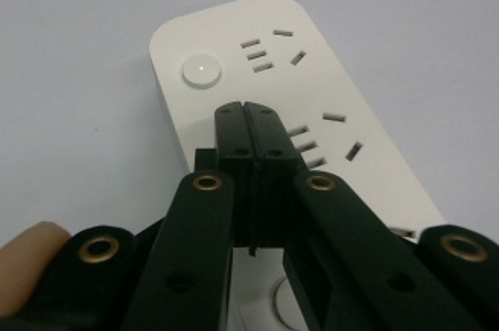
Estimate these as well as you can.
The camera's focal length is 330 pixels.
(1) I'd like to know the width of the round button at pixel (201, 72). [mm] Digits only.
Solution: 15
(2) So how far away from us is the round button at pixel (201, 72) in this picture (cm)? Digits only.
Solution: 12.9
